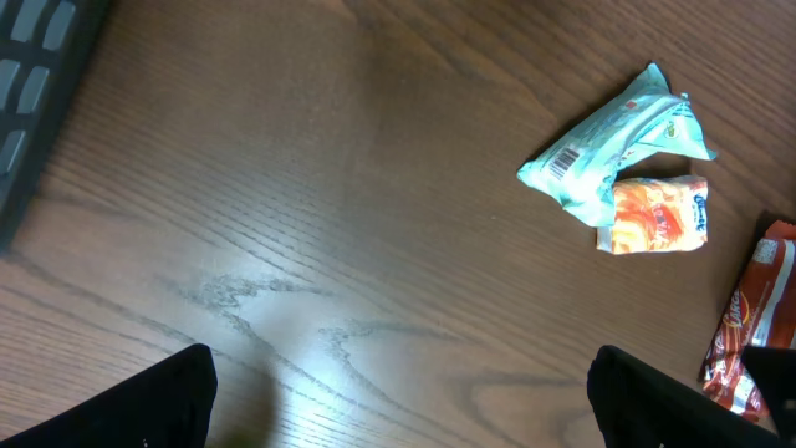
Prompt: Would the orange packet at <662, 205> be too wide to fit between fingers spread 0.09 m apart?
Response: no

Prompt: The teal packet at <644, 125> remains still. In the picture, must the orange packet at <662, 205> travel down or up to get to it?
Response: up

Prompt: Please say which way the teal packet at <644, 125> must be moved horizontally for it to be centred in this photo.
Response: left

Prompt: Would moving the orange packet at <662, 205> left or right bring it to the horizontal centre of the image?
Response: left

